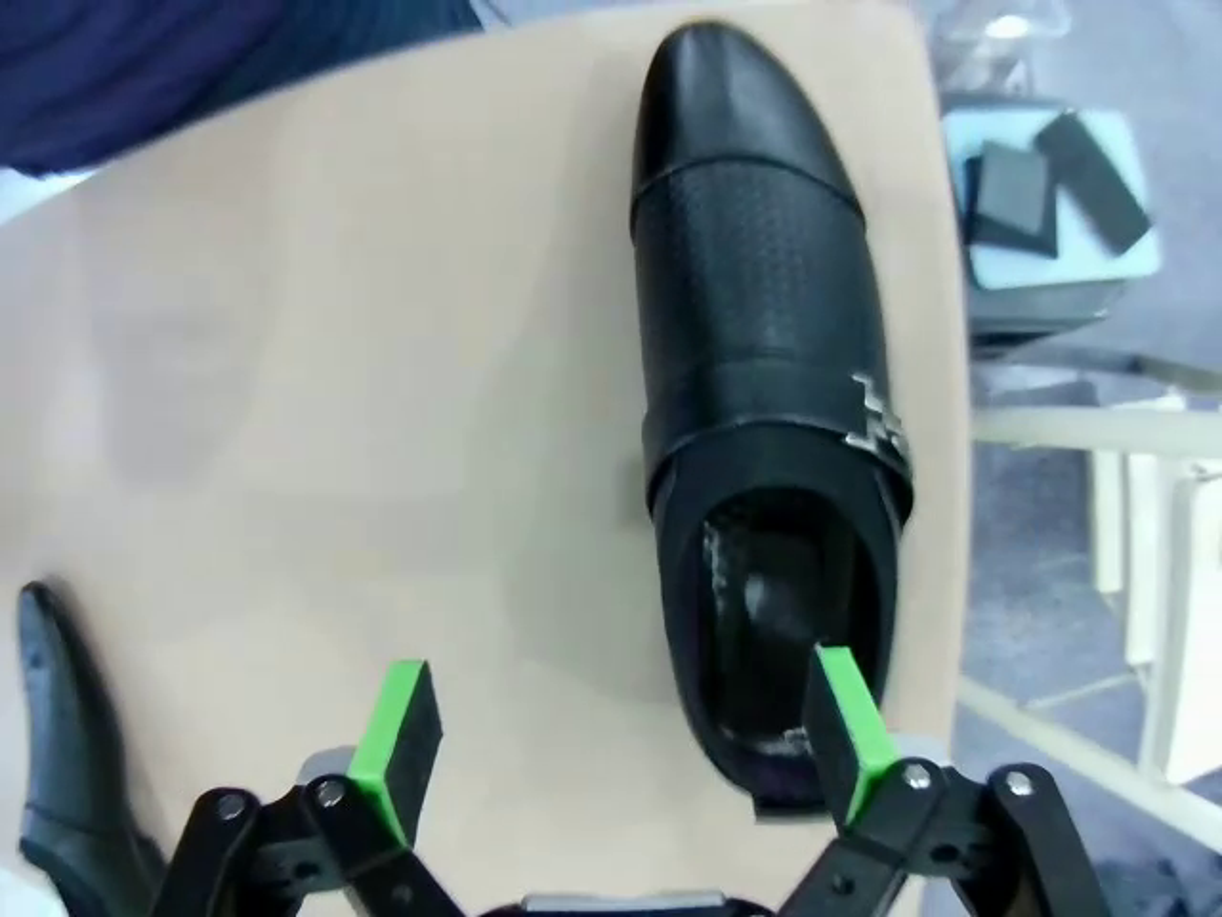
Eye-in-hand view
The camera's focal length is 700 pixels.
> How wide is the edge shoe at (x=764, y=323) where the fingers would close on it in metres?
It measures about 0.074 m.
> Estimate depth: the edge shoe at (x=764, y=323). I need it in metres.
0.191 m from the camera.
